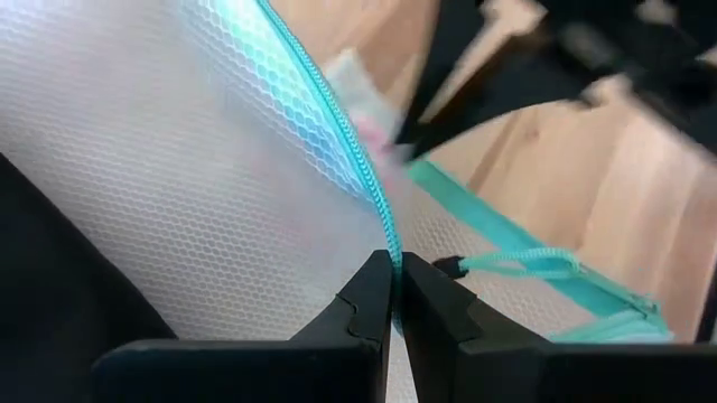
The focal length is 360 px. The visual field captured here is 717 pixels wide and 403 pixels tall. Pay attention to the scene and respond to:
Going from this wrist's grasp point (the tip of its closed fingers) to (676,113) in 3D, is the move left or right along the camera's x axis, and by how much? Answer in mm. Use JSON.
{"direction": "right", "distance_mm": 92}

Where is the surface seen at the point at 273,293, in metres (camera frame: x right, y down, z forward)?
(-0.046, 0.047, 0.189)

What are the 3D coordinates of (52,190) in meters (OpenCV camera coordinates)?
(-0.140, -0.006, 0.162)

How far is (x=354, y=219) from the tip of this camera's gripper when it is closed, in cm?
9.9

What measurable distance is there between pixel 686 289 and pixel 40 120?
0.453 m

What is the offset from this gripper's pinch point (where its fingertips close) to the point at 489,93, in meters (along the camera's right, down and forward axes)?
(0.038, -0.061, 0.027)

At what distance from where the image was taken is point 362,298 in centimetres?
7.4

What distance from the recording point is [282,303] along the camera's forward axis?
190 mm

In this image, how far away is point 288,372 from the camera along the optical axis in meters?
0.034

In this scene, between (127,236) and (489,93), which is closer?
(489,93)

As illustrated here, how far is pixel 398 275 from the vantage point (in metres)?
0.092

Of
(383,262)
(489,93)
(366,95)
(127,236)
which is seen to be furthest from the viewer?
(366,95)

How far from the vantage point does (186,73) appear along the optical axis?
0.618ft

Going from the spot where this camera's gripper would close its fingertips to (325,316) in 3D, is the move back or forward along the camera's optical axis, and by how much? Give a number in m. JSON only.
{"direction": "back", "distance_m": 0.044}

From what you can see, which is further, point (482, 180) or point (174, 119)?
point (482, 180)

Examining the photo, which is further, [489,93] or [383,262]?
[489,93]

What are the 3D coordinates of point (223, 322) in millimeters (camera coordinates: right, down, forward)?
(-68, 59, 179)

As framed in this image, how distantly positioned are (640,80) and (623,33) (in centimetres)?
1.7

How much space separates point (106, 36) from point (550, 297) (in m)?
0.305

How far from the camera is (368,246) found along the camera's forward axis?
20.8 cm

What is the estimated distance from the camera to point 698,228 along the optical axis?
0.315m

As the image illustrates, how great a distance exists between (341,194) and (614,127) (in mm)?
246

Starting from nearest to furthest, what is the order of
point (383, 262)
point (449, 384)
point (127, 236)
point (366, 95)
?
1. point (449, 384)
2. point (383, 262)
3. point (127, 236)
4. point (366, 95)

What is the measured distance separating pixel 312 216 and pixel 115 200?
0.310ft

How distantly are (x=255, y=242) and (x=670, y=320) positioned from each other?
0.327 meters

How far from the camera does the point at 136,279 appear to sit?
16.9 cm

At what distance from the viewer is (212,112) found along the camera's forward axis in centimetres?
19.0
